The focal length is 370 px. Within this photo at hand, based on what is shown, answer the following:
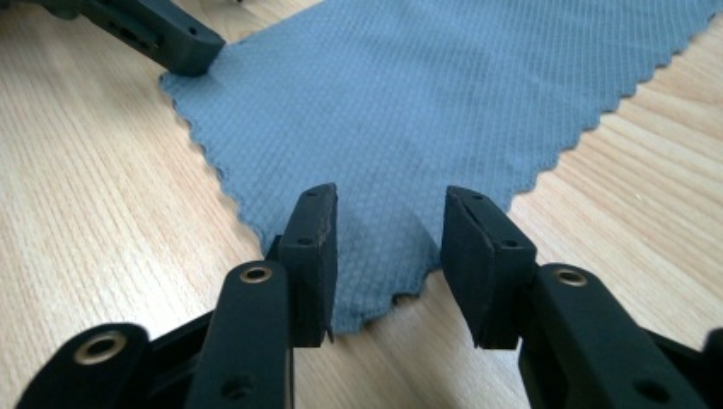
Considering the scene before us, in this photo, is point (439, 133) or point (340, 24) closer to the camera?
point (439, 133)

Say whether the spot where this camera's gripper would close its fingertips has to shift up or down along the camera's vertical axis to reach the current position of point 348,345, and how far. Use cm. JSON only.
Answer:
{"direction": "down", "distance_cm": 3.1}

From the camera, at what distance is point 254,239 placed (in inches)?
4.25

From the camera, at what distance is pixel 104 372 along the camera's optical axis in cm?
4.9

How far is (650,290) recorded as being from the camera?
10.6cm

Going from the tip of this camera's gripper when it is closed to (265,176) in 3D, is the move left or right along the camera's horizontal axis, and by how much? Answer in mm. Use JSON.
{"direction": "left", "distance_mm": 38}

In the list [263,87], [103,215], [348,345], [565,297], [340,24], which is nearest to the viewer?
[565,297]

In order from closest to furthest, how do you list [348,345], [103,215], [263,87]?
[348,345], [103,215], [263,87]

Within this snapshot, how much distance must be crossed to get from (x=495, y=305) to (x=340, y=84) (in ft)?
0.343

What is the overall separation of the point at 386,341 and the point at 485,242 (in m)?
0.044

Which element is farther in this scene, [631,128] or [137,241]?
[631,128]

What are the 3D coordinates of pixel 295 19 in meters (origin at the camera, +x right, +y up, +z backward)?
(-0.030, 0.084, -0.169)

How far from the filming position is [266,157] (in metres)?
0.117

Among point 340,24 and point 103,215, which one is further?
point 340,24

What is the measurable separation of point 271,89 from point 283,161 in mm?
40

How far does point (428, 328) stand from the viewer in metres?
0.100

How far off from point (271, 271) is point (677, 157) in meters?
0.146

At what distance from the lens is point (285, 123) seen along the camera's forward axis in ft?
0.420

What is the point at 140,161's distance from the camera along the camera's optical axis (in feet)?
0.425

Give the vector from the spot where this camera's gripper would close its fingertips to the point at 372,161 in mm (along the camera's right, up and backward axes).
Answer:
(-5, 20, -7)

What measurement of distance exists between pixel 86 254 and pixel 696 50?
249 millimetres

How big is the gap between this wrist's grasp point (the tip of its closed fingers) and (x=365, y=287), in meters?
0.021

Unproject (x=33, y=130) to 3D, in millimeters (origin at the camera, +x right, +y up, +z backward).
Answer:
(-122, 27, -137)

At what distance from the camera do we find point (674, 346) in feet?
0.191

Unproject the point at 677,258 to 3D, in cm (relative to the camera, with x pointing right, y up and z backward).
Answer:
(9.6, -1.6, -11.1)

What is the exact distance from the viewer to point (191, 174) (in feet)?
0.415
